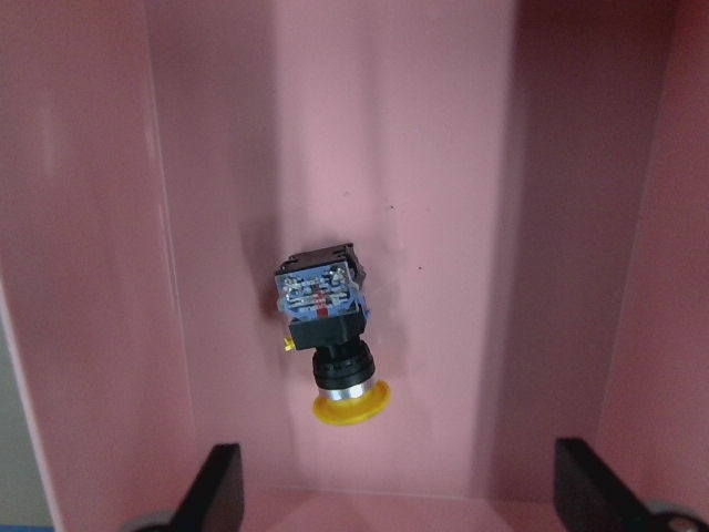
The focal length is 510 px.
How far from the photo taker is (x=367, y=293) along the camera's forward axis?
0.248 m

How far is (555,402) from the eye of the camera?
0.259 meters

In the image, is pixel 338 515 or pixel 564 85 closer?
pixel 564 85

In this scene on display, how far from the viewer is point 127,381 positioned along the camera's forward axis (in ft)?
0.731

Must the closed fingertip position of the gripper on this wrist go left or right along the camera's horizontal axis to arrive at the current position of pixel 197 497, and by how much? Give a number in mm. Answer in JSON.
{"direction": "left", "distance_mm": 48}

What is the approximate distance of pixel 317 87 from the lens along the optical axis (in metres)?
0.220

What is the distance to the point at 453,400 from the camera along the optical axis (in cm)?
26.4

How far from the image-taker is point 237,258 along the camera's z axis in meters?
0.248

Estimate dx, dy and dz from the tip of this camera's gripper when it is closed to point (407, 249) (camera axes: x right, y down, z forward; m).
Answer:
(0.012, -0.066, 0.079)

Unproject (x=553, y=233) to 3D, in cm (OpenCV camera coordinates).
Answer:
(8.8, -1.6, 23.0)

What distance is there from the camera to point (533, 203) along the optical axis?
227 mm

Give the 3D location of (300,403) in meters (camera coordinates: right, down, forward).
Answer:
(-0.029, 0.072, 0.272)

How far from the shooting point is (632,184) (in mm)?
221

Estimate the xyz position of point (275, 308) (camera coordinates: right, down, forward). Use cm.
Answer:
(-4.0, 2.0, 25.4)

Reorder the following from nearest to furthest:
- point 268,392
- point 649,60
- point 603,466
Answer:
point 603,466 < point 649,60 < point 268,392

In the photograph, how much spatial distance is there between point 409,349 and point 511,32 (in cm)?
14.8

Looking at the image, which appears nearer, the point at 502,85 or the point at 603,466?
the point at 603,466

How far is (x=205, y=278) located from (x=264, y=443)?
99mm

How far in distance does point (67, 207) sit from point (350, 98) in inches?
4.66

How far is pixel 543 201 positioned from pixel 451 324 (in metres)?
0.071

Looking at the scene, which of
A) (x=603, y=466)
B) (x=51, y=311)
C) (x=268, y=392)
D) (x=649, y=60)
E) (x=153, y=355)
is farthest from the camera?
(x=268, y=392)

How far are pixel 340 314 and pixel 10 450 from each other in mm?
237

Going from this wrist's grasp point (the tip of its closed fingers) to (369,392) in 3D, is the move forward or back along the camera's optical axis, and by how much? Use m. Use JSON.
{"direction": "forward", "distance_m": 0.075}

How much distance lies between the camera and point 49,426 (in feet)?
0.581

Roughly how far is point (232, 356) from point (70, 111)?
137 mm

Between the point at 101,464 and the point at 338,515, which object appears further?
the point at 338,515

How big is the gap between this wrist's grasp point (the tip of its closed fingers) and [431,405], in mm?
109
